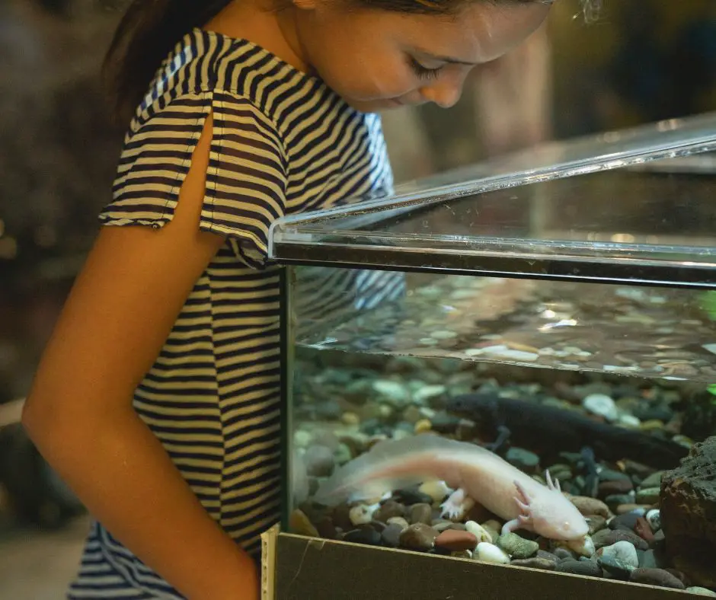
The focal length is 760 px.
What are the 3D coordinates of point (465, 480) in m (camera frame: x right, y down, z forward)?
(0.09, 0.15, 0.63)

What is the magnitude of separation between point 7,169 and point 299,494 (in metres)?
1.01

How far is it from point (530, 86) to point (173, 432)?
5.91 feet

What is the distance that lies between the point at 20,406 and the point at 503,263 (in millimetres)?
1262

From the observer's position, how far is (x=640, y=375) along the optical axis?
0.65m

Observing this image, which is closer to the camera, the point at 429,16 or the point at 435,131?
the point at 429,16

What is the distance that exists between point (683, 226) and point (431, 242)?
32 centimetres

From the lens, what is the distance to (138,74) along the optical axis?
0.84 metres

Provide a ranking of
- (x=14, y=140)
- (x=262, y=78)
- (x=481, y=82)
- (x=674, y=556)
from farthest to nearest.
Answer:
(x=481, y=82)
(x=14, y=140)
(x=262, y=78)
(x=674, y=556)

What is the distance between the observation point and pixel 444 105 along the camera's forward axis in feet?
2.58

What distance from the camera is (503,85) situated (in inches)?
88.0

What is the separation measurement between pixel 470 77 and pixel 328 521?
5.63 feet

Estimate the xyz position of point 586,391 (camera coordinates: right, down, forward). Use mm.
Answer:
(203, 82, 682)

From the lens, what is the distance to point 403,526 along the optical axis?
0.63 metres

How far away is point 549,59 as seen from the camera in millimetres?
2113

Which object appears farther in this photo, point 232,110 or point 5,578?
point 5,578

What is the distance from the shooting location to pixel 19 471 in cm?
153

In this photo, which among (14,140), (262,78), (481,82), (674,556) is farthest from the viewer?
(481,82)

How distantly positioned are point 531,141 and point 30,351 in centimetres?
147

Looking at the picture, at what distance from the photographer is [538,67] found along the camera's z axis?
7.15 feet

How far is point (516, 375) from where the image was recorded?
64 cm

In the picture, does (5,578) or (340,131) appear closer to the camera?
(340,131)

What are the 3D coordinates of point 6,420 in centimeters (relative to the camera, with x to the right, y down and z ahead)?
(-69, 24, 150)
